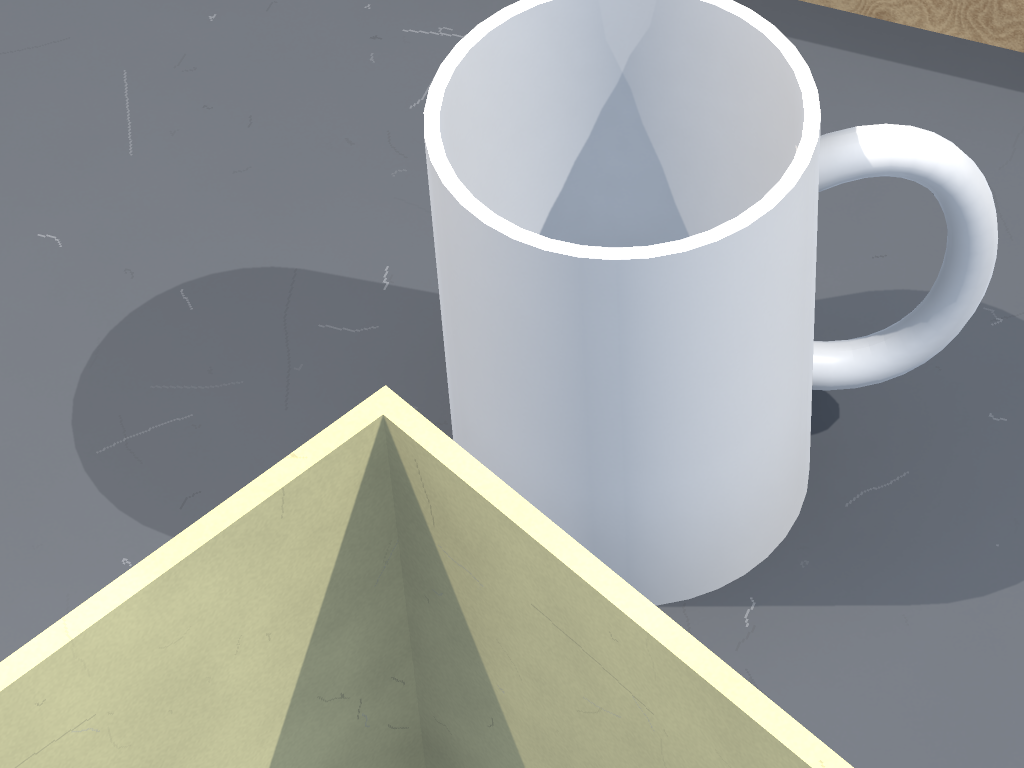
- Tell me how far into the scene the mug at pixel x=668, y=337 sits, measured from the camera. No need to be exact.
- About 61 cm
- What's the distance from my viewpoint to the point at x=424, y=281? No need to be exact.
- About 73 cm
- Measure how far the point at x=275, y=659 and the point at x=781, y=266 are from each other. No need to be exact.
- About 12 cm
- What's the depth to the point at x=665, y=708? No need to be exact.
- About 53 cm
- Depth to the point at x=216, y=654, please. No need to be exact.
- About 55 cm
